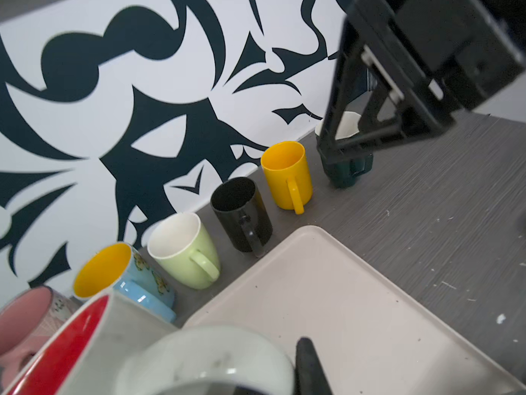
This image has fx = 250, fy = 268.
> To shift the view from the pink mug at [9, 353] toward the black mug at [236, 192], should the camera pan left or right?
Right.
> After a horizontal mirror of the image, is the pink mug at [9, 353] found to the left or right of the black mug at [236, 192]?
Right.
